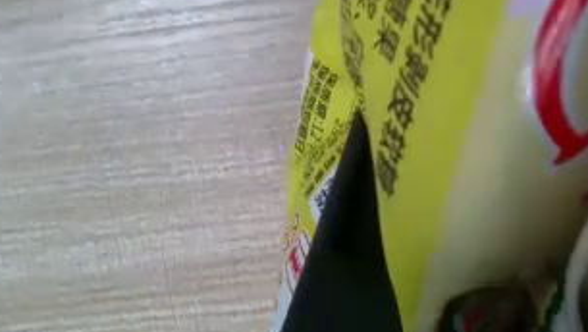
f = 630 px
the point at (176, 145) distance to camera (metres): 0.24
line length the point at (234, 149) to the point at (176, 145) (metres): 0.02
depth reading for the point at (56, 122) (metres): 0.25
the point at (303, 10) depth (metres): 0.22
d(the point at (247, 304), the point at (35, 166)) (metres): 0.10
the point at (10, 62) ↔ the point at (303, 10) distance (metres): 0.12
